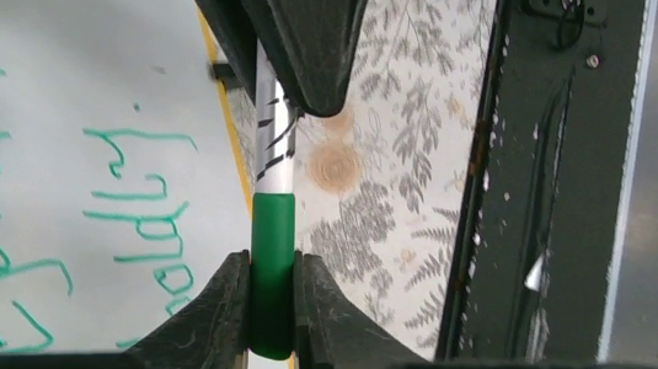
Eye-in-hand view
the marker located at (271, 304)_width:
1.0 cm
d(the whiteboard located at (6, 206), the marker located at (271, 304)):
17.8 cm
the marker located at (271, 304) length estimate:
7.0 cm
